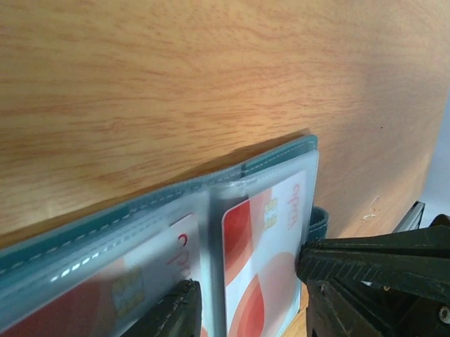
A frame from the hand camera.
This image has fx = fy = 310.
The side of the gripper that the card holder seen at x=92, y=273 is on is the left.
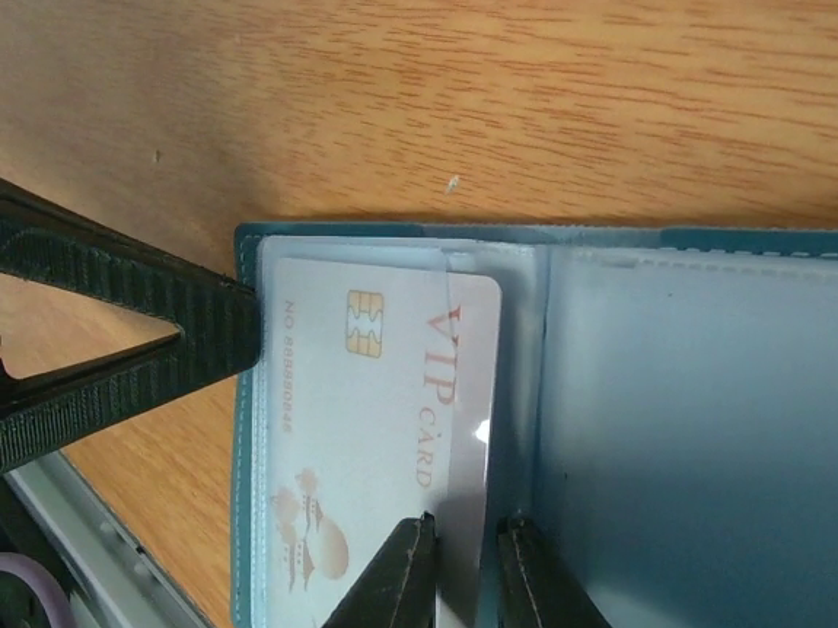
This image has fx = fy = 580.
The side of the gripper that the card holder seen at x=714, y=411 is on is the right.
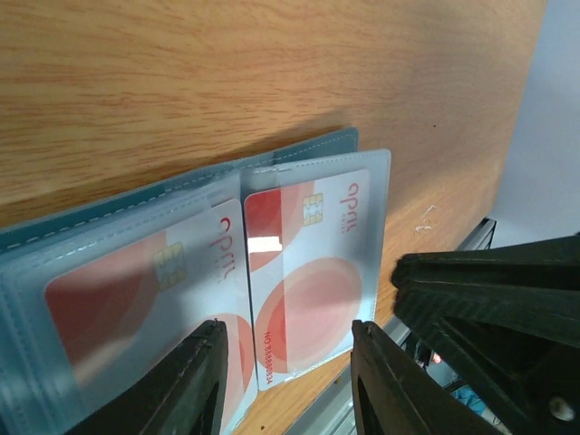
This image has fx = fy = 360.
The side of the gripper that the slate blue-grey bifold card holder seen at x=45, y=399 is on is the left.
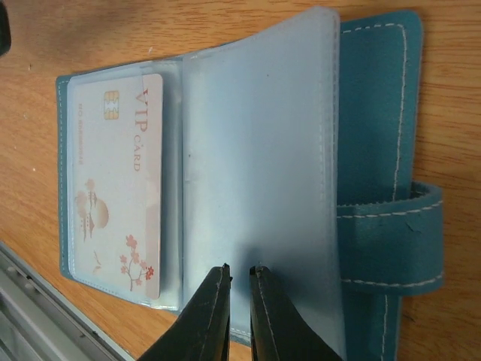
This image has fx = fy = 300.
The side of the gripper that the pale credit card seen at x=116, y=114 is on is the left.
